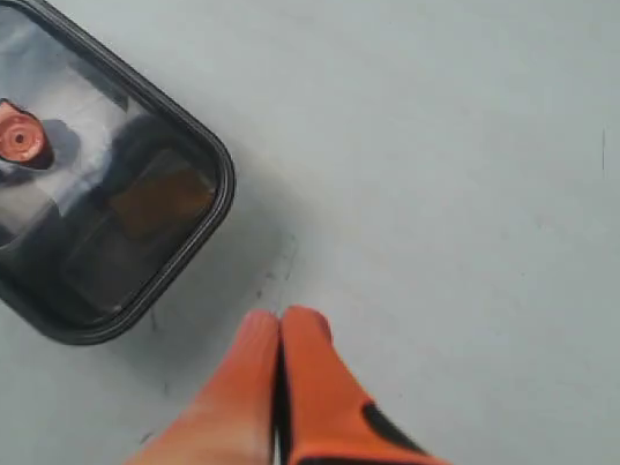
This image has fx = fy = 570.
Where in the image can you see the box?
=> (69, 156)
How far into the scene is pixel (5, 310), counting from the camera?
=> 38.7 cm
